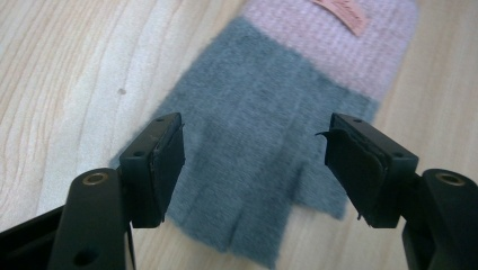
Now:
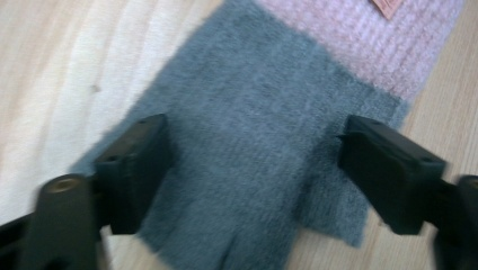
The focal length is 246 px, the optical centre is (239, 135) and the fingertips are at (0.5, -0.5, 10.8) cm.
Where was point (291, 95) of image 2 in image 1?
[283, 97]
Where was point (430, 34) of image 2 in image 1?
[390, 47]
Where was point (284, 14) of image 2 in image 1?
[276, 34]
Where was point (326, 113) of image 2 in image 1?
[312, 111]
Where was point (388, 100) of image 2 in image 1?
[361, 100]
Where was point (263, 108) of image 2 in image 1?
[262, 109]
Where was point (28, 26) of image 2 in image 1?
[68, 41]
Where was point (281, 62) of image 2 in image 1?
[275, 72]
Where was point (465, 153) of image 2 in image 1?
[428, 145]
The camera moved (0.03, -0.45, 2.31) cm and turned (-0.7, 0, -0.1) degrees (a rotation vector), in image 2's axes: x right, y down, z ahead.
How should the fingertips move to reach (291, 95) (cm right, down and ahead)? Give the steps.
Match in image 1: (283, 97)
Lens distortion: small
Without the rotation = (283, 97) rotated by (0.7, 0, 0.1) degrees = (283, 94)
Shift in x = 283 - 291 = -8 px, too small to triangulate
Estimated depth: about 10.6 cm
Right of the camera = (x - centre x) * depth / focal length = (291 - 239) * 10.6 / 246 = 2.2 cm
Down from the camera = (y - centre y) * depth / focal length = (95 - 135) * 10.6 / 246 = -1.7 cm
From the fingertips = (right, down, depth) - fingertips = (2.2, -1.7, 10.6) - (0.5, -0.5, 10.8) = (1.7, -1.2, -0.2) cm
Would closing now pinch that exact spot? maybe
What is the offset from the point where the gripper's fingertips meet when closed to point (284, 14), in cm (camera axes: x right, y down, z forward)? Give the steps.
Match in image 1: (276, 34)
Lens distortion: small, but there's too little parallax to triangulate reliably
Estimated depth: about 11.5 cm
Right of the camera = (x - centre x) * depth / focal length = (284 - 239) * 11.5 / 246 = 2.1 cm
Down from the camera = (y - centre y) * depth / focal length = (14 - 135) * 11.5 / 246 = -5.7 cm
From the fingertips = (right, down, depth) - fingertips = (2.1, -5.7, 11.5) - (0.5, -0.5, 10.8) = (1.6, -5.2, 0.7) cm
Would closing now pinch that exact spot? no
